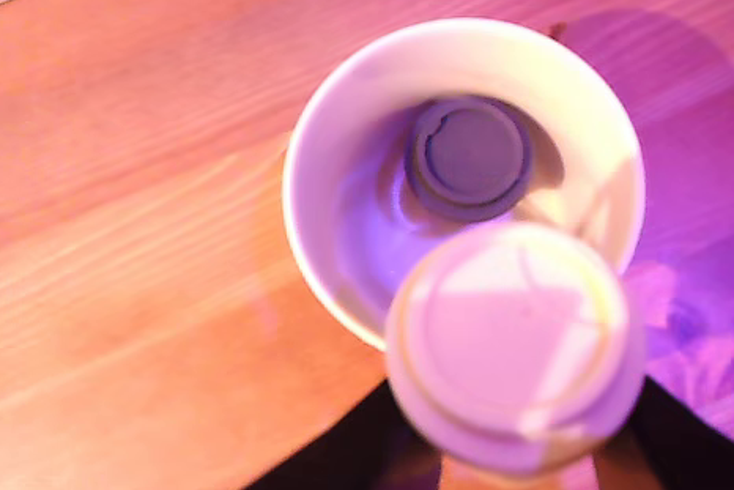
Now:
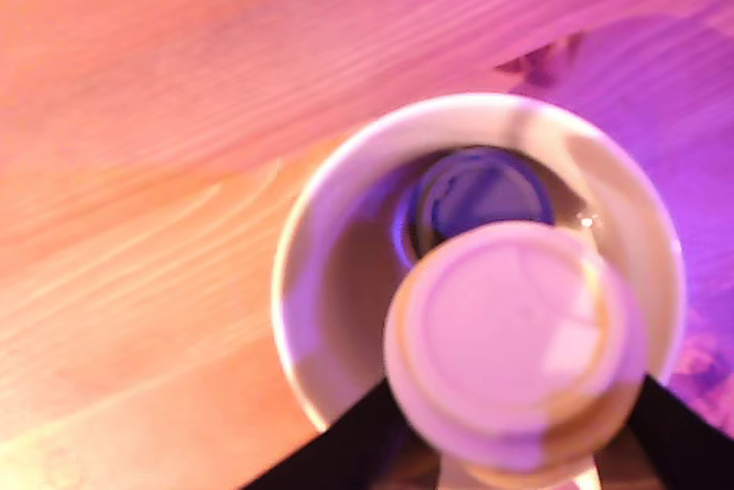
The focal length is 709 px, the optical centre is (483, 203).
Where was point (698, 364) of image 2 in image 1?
[676, 319]
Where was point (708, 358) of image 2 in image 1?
[685, 313]
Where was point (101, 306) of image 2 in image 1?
[124, 262]
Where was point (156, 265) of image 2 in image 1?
[176, 225]
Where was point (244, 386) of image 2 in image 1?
[253, 337]
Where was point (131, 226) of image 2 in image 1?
[155, 190]
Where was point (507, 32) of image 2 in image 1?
hidden
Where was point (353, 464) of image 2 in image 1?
on the gripper
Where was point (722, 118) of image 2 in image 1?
[690, 97]
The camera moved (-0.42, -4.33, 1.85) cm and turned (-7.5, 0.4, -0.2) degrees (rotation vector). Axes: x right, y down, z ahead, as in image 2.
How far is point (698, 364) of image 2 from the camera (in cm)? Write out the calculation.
Match in image 1: (676, 319)
Lens distortion: small
Without the rotation = (676, 319) rotated by (7.5, -0.4, 0.2) degrees = (668, 226)
Shift in y = 226 - 364 = -138 px
Pixels from centre = 226 - 203 = 23 px
Depth = (focal length * move down - pixels from centre * move ahead) / shift = (709 * (-4.33) - 23 * 1.85) / (-138) = (-3069.97 - 42.55) / (-138) = -3112.52 / (-138) = 22.6 cm
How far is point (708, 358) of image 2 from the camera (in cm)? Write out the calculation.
Match in image 1: (685, 313)
Lens distortion: small
Without the rotation = (685, 313) rotated by (7.5, -0.4, 0.2) degrees = (677, 220)
Shift in y = 220 - 358 = -138 px
Pixels from centre = 220 - 203 = 17 px
Depth = (focal length * move down - pixels from centre * move ahead) / shift = (709 * (-4.33) - 17 * 1.85) / (-138) = (-3069.97 - 31.45) / (-138) = -3101.42 / (-138) = 22.5 cm
